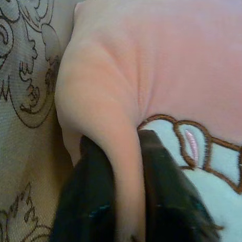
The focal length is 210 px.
Q: Estimate depth: the pink cloth at (120,167). I need it in centimeters. Answer in a sentence.
A: I'd say 6.6cm.
Q: How far are the pink cloth at (120,167) and point (94,159) from each other (centimeters)? Tell me briefly.
A: Somewhere around 0.9cm.
Q: What is the distance between the camera and point (94,159) (centimeters)? Tell me briefly.
A: Somewhere near 6.7cm.
Q: Using depth, how far is point (107,84) from point (7,151) (centimeters)? Tell me briefly.
A: About 6.8cm.
Q: Need to know the nearer one: point (97,106) or point (236,152). Tell me briefly.
A: point (97,106)
Q: Which one's nearer, point (107,84) or point (200,33)? Answer in a sentence.
A: It's point (107,84).
Q: How much depth separates point (89,103) from point (7,151) (centimeters)? Tell me briefly.
A: About 3.2cm further away.
